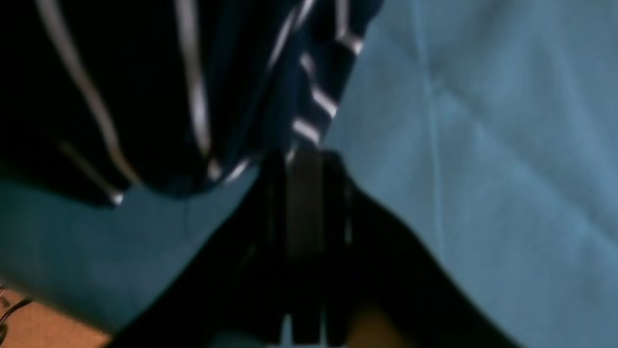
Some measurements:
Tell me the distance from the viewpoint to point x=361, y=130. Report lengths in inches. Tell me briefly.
8.2 inches.
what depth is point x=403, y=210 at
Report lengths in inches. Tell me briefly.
8.4 inches.
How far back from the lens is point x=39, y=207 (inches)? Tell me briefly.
About 6.5 inches from the camera.
